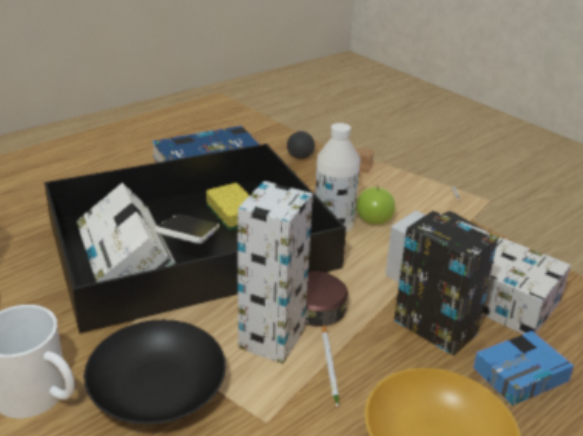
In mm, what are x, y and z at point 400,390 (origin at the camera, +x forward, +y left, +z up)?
(839, -127, -202)

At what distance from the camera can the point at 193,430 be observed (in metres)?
0.799

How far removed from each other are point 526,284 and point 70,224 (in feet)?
2.332

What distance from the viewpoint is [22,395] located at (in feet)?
2.561

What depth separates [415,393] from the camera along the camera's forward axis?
2.768 feet

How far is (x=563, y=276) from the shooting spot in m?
0.979

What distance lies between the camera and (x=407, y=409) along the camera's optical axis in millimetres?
834

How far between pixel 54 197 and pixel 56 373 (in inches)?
15.78

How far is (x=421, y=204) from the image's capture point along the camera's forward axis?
1.235m

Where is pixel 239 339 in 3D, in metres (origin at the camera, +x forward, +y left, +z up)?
(0.900, 0.068, -0.157)

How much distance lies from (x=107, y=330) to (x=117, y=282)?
7.6 centimetres

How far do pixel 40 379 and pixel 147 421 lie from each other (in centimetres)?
13.1

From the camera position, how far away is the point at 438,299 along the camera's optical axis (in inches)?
35.43

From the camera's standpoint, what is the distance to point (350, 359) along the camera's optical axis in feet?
2.975

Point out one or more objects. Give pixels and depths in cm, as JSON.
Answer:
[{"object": "box", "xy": [523, 367], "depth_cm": 87.2}, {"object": "phone", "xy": [187, 228], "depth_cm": 103.2}, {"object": "sponge", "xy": [227, 204], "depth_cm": 114.6}, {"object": "mug", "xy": [28, 372], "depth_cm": 76.7}]
